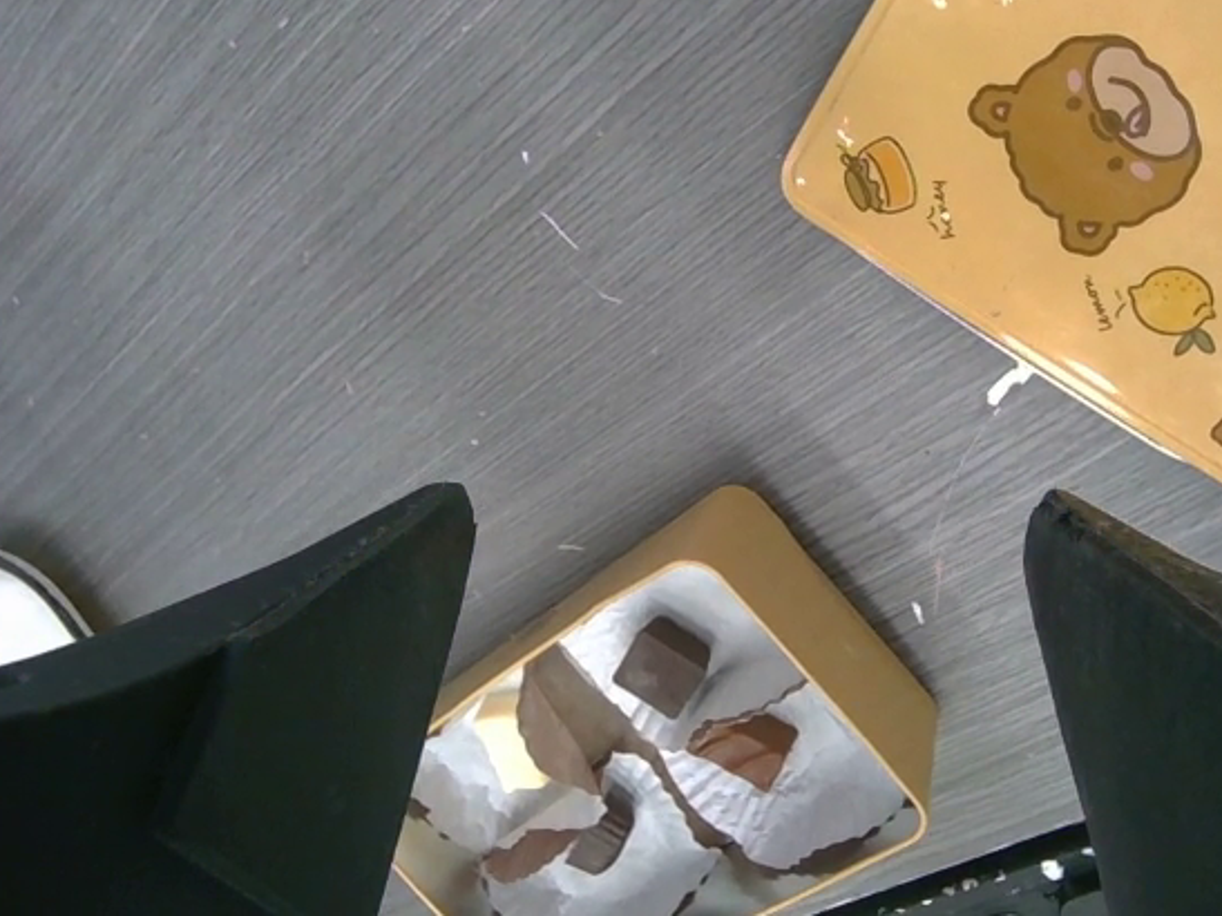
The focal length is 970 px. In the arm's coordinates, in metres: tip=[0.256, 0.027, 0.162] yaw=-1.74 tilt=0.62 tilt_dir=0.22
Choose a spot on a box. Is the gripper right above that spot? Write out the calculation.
Box: pixel (753, 747)
Where the gripper would land: (880, 305)
Offset right in the picture ~ -0.036 m
Offset up in the picture ~ -0.154 m
Picture right, in the arm's axes = (cos(yaw), sin(yaw)) = (cos(-1.74), sin(-1.74)) = (-0.168, -0.986)
Picture up, in the arm's axes = (-sin(yaw), cos(yaw)) = (0.986, -0.168)
Move = offset right * picture right + offset up * picture up = -0.036 * (-0.168, -0.986) + (-0.154) * (0.986, -0.168) = (-0.146, 0.061) m
Target = tip + move = (0.256, 0.027) + (-0.146, 0.061) = (0.110, 0.088) m
Length of the move = sqrt((-0.146)**2 + 0.061**2) = 0.158 m
Lined up (within 0.02 m)? 0.158 >= 0.02, so no
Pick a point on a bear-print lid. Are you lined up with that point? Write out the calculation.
Bear-print lid: pixel (1149, 146)
Where the gripper would land: (880, 305)
Offset right in the picture ~ 0.069 m
Offset up in the picture ~ 0.048 m
Picture right, in the arm's axes = (cos(yaw), sin(yaw)) = (cos(-1.74), sin(-1.74)) = (-0.168, -0.986)
Picture up, in the arm's axes = (-sin(yaw), cos(yaw)) = (0.986, -0.168)
Move = offset right * picture right + offset up * picture up = 0.069 * (-0.168, -0.986) + 0.048 * (0.986, -0.168) = (0.036, -0.076) m
Target = tip + move = (0.256, 0.027) + (0.036, -0.076) = (0.292, -0.049) m
Length of the move = sqrt(0.036**2 + (-0.076)**2) = 0.084 m
Lined up (within 0.02 m)? 0.084 >= 0.02, so no
